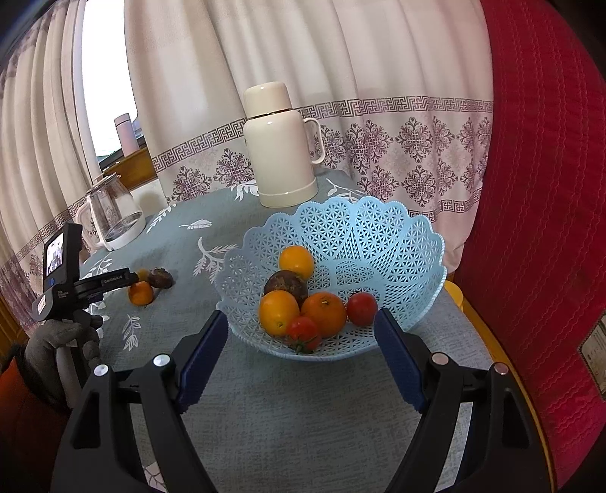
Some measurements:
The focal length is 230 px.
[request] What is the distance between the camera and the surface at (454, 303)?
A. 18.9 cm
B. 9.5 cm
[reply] A. 18.9 cm
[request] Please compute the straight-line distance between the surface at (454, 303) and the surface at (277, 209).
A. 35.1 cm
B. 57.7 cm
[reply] A. 35.1 cm
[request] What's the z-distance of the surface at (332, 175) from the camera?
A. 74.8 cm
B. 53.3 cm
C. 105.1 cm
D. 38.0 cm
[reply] B. 53.3 cm
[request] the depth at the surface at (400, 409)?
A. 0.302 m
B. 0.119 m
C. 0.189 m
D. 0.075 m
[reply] B. 0.119 m
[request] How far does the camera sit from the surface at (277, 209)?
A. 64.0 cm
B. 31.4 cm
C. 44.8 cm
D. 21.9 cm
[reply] C. 44.8 cm
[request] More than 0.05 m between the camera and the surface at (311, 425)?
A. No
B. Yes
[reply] B. Yes
